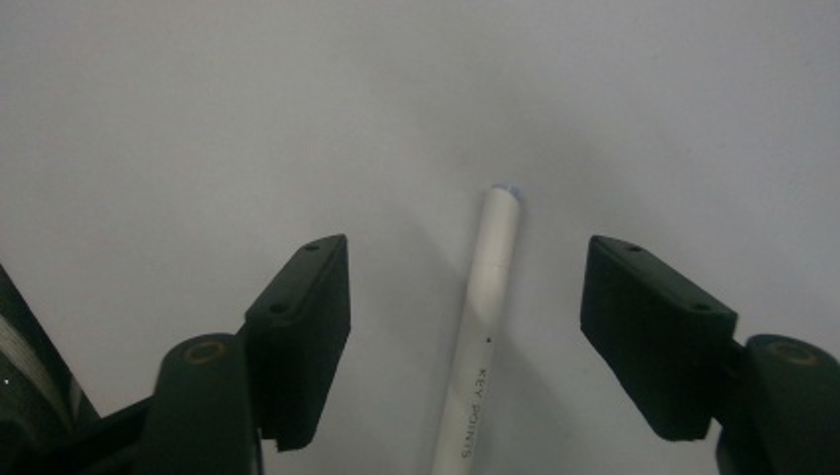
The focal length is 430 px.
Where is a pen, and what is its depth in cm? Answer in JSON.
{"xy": [474, 365], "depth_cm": 14.0}
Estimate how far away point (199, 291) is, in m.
0.15
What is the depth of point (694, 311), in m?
0.07
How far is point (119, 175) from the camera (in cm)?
16.0
